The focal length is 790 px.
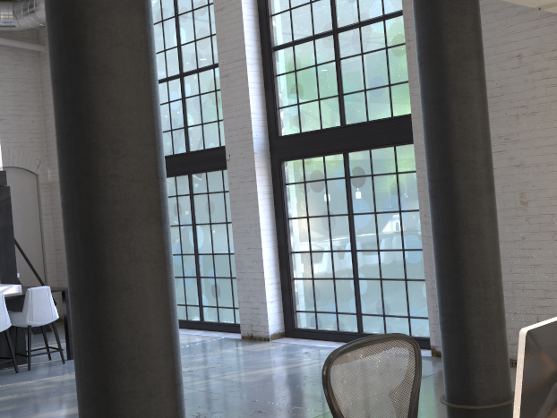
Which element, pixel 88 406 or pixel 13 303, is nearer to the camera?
pixel 88 406

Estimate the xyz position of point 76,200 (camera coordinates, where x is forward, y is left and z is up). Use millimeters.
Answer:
(3928, 972, 44)

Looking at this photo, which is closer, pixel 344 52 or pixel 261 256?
pixel 344 52

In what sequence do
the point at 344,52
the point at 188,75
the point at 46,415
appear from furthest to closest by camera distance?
the point at 188,75
the point at 344,52
the point at 46,415

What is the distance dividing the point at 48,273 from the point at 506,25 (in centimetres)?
927

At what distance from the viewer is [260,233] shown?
9845 millimetres

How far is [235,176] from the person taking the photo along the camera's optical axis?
10.1m

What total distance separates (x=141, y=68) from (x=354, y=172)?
5.31 metres

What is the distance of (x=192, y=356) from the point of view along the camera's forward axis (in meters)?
9.29

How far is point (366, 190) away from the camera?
8934 millimetres

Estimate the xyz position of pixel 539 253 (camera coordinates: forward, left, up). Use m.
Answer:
(7.03, -2.36, -0.41)

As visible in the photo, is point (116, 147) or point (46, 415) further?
point (46, 415)

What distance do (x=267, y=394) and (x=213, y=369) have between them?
148 centimetres

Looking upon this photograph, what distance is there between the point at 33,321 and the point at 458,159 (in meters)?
5.69

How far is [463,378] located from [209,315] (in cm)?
575

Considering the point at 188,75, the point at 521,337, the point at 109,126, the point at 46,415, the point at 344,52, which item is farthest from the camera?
the point at 188,75

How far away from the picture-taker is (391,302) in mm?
8770

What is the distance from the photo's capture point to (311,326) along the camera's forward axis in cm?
975

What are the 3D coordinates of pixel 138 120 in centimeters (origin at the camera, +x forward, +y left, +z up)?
(396, 68, 44)

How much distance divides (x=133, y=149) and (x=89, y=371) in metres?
1.10

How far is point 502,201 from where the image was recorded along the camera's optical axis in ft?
23.9

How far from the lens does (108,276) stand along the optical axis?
153 inches

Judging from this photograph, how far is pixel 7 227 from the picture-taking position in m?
10.4
